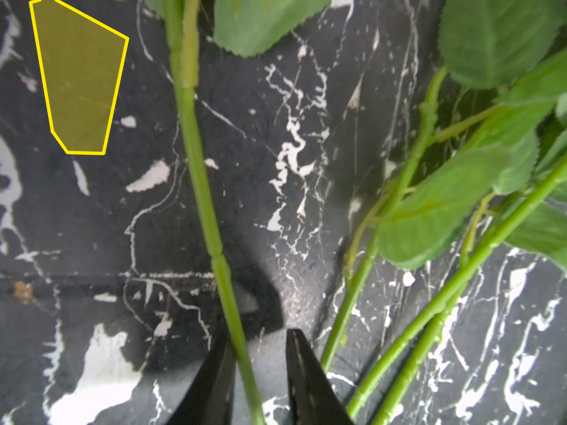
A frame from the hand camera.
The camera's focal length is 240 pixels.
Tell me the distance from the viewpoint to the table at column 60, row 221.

7.0 centimeters

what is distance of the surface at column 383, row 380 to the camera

13.2 centimeters

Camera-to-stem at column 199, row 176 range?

8.1 centimeters

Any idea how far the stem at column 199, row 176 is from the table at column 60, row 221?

4.6 centimeters

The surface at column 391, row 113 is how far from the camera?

10.2 centimeters

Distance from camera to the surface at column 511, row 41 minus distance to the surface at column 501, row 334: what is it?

-6.4 centimeters

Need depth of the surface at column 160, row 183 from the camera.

7.8 centimeters

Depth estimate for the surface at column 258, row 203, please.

9.1 centimeters

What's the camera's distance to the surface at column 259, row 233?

9.3 centimeters

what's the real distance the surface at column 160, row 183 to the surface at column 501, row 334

20.4 centimeters

